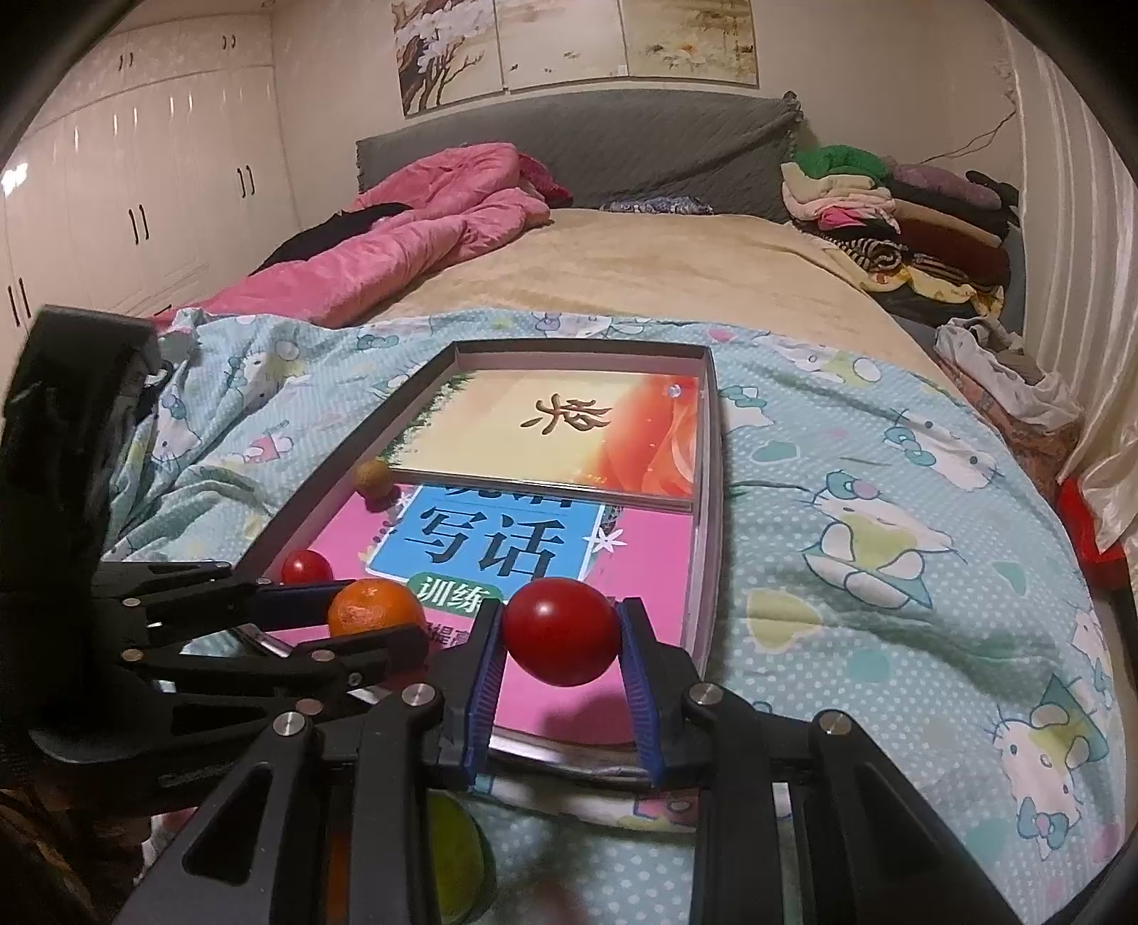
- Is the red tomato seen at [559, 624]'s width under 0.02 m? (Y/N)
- N
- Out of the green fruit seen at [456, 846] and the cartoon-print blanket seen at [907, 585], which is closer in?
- The green fruit is closer to the camera.
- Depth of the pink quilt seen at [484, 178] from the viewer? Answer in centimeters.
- Roughly 123.6 cm from the viewpoint.
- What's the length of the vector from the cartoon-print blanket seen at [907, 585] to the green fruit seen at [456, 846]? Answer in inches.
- Around 8.1 in.
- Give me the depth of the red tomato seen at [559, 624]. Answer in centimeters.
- The depth is 10.3 cm.
